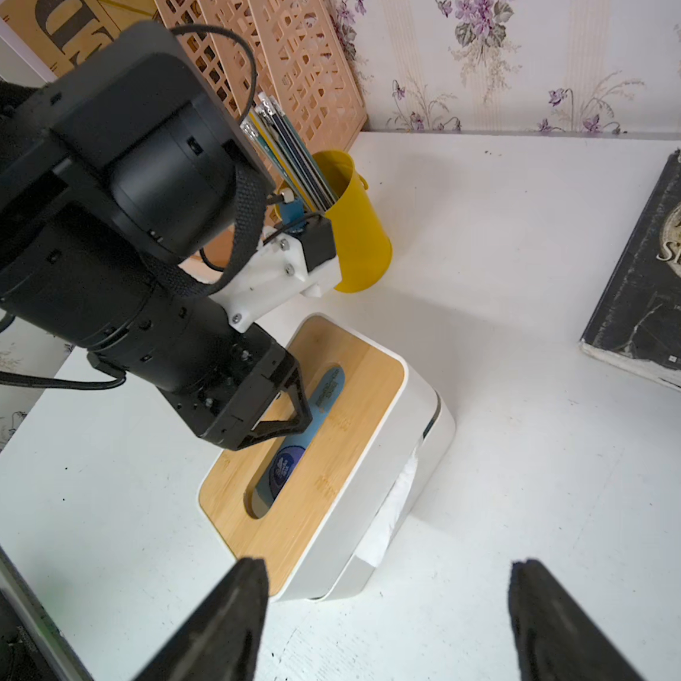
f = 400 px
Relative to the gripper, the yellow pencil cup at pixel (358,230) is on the left.
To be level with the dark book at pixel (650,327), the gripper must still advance 24.5 cm.
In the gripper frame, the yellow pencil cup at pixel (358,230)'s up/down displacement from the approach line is 0.7 cm up.
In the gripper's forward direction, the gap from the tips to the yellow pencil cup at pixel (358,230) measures 37.3 cm.
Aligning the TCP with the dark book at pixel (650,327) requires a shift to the right.
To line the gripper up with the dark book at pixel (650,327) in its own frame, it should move 22.2 cm right and 4.2 cm down.
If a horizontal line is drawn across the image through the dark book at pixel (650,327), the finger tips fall below it.
